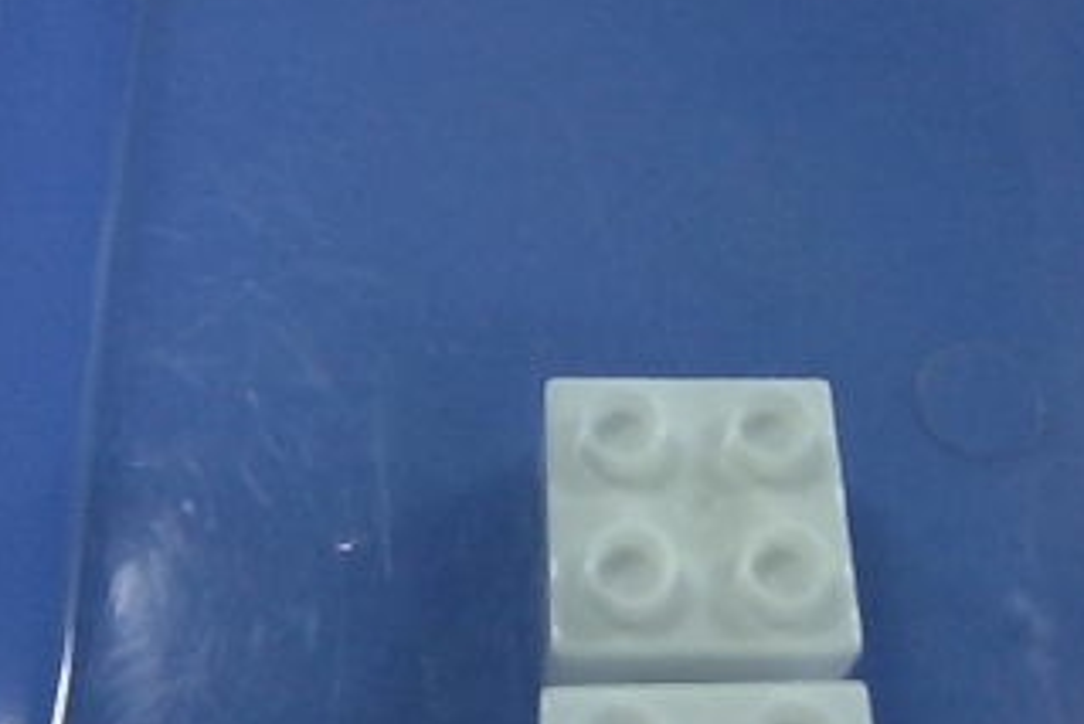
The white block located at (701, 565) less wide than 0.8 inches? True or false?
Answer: False
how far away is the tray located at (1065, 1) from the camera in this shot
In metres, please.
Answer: About 0.234 metres
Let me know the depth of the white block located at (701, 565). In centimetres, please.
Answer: About 16.2 centimetres
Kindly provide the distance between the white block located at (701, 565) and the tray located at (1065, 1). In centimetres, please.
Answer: About 11.8 centimetres
